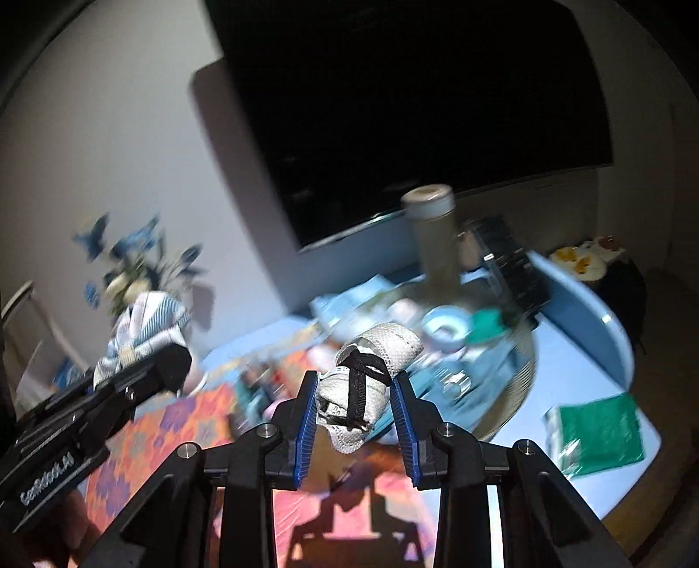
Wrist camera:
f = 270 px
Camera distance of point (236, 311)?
Around 21.8in.
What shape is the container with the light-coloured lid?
A tall cylinder
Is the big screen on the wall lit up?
No, the screen is black.
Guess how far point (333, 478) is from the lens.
Around 10.5in.
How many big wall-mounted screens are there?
Just one
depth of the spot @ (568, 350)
Around 11.6in.
